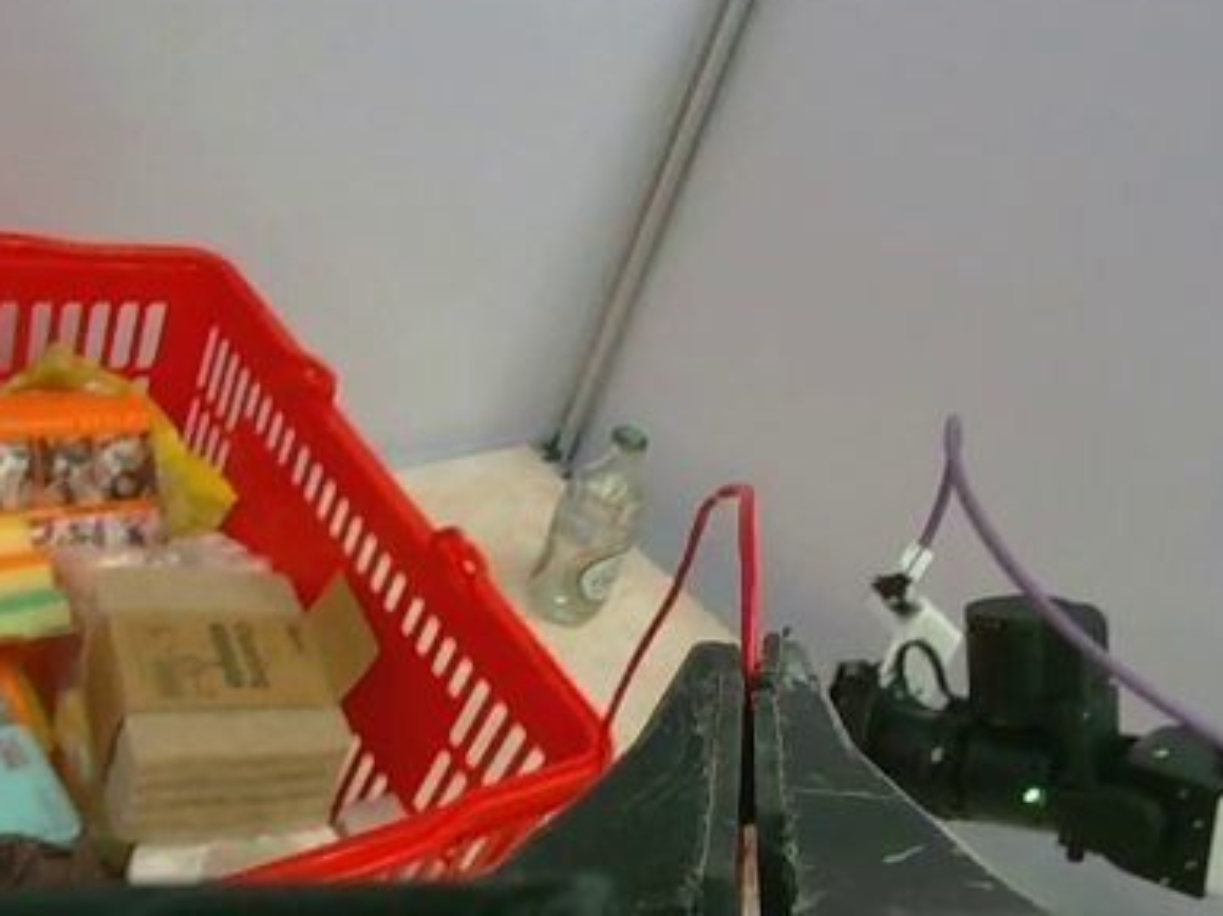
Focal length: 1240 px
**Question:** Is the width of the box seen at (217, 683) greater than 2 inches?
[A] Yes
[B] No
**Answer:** A

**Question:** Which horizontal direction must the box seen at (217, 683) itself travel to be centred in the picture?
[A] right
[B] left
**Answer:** A

